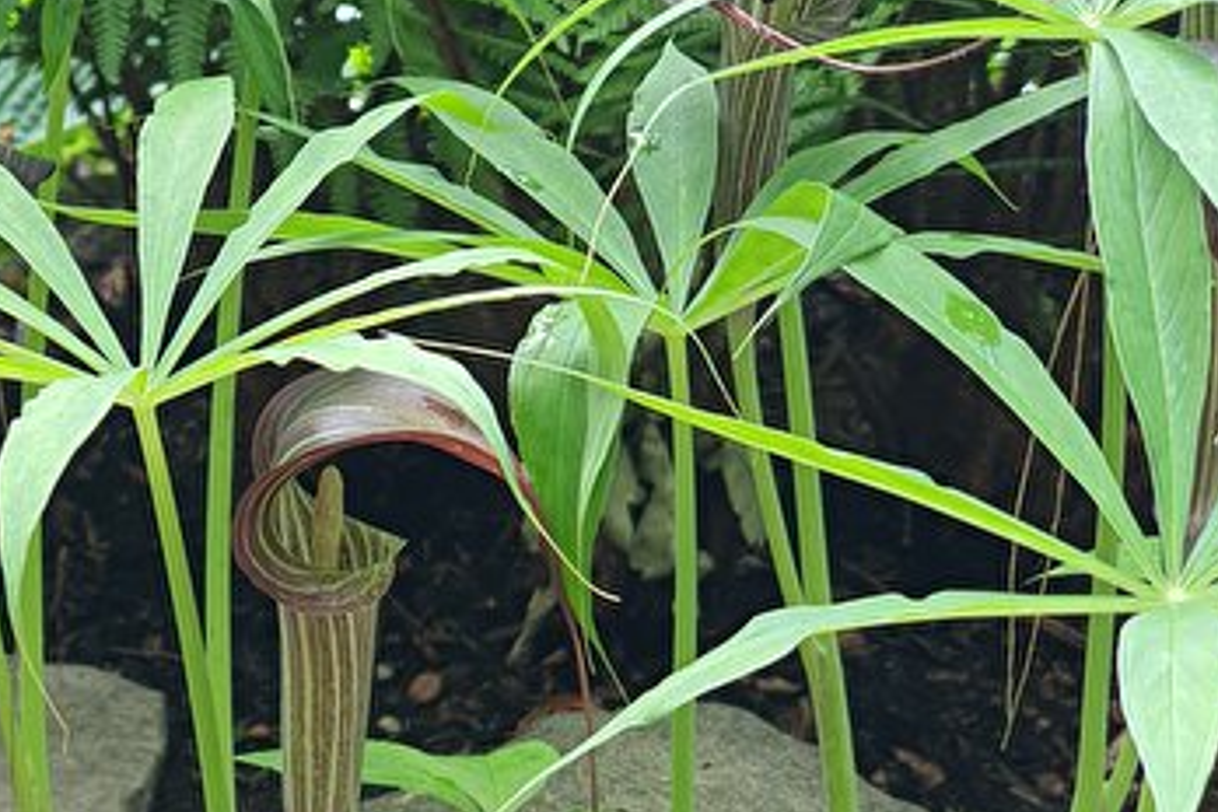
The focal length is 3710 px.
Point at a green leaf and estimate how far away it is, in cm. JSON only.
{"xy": [1153, 281], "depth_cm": 106.4}
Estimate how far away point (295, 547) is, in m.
1.154
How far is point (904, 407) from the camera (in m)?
2.196
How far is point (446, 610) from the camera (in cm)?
220.1
